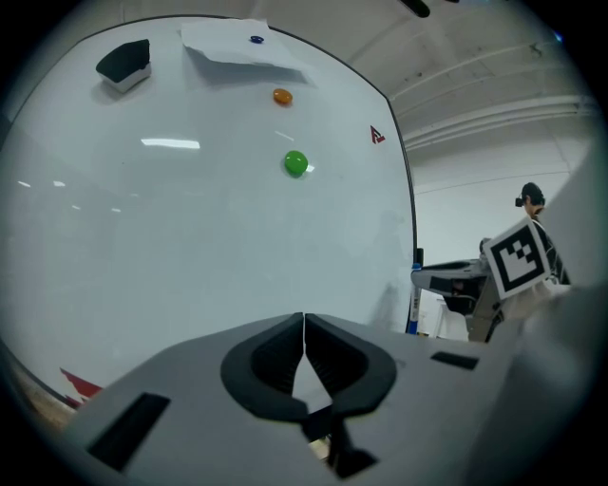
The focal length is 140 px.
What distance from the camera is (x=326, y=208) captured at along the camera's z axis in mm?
185

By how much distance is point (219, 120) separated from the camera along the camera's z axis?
0.397 ft

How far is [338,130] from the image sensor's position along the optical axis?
0.21 meters

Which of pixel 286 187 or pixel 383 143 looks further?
pixel 383 143

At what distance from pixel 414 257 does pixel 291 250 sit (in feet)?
1.11

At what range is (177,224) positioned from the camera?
105 millimetres

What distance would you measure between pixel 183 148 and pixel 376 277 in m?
0.32

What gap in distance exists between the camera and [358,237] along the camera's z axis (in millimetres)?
213

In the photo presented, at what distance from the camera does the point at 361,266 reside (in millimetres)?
213

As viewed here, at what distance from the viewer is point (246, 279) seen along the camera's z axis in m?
0.13

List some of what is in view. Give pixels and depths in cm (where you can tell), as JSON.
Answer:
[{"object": "paper sheet", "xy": [243, 47]}, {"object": "whiteboard", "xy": [190, 236], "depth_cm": 11.1}]

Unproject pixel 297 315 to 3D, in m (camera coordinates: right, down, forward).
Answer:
(-0.005, 0.054, 0.099)

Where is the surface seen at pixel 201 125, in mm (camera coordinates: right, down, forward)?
(-113, -130, 112)

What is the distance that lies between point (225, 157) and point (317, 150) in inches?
4.89

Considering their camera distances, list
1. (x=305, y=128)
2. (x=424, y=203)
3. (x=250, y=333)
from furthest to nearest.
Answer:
(x=424, y=203) → (x=305, y=128) → (x=250, y=333)

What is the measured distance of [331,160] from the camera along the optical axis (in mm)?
194

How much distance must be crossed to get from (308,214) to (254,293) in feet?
0.35

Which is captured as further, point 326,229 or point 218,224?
point 326,229
